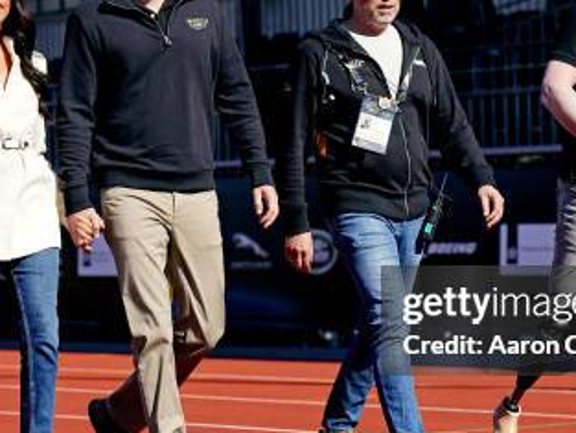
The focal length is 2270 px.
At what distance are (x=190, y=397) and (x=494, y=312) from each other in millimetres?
2197

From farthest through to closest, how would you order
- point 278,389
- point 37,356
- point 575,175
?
point 278,389, point 575,175, point 37,356

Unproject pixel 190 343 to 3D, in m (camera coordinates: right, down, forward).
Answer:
(-0.35, 0.45, 8.10)

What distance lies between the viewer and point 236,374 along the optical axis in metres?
15.9

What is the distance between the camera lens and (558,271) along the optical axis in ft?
30.6

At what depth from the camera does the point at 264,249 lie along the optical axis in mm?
19519

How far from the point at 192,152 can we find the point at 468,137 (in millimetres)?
1538

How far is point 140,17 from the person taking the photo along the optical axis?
794cm

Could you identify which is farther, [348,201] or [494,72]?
[494,72]

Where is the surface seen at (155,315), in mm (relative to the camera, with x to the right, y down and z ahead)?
(-458, 343, 7853)

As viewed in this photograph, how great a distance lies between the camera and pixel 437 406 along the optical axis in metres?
12.6

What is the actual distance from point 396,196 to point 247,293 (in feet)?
36.0

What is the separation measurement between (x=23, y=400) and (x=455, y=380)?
7223 mm

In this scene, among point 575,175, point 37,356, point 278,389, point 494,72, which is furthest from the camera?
point 494,72

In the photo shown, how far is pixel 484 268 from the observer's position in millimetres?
17823

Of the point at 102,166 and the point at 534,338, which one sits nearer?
the point at 102,166

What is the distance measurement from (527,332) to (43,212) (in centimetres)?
335

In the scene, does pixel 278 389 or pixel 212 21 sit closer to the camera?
pixel 212 21

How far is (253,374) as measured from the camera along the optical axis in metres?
15.9

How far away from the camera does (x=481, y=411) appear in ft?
39.7

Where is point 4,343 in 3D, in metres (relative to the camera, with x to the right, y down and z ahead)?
(-2.75, 1.23, 22.07)

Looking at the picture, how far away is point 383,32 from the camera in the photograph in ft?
29.1

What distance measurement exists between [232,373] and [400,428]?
7737 millimetres
